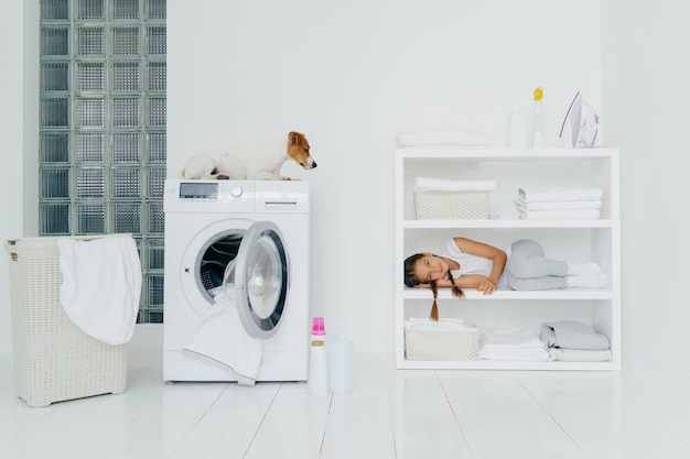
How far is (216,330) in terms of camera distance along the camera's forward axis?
2424 millimetres

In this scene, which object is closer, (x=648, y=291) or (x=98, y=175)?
(x=648, y=291)

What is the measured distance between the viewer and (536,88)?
3146 millimetres

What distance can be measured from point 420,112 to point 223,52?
1.02 m

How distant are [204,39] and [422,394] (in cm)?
204

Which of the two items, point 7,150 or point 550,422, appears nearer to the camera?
point 550,422

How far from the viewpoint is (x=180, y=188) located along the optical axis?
2.50m

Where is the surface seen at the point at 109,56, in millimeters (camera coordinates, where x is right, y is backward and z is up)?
(-1260, -3479, 926)

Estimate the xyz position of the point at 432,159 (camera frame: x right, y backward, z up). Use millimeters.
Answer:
(392, -2908, 316)

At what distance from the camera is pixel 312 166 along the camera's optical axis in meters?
2.60

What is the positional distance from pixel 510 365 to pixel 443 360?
0.28 metres

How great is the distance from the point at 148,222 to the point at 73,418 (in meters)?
1.62

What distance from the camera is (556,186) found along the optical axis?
313cm

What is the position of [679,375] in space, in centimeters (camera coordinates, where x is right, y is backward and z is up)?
(120, -234, -53)

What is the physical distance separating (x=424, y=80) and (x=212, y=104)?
3.47 ft

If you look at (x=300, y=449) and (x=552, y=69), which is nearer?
(x=300, y=449)

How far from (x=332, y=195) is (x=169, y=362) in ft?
3.76

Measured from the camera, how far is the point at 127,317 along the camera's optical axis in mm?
2287

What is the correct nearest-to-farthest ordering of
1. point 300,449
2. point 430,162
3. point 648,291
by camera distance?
1. point 300,449
2. point 648,291
3. point 430,162

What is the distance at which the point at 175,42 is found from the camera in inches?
127

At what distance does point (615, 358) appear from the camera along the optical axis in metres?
2.72

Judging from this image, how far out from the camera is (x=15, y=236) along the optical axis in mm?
3285

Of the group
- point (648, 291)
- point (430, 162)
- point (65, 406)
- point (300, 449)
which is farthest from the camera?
point (430, 162)
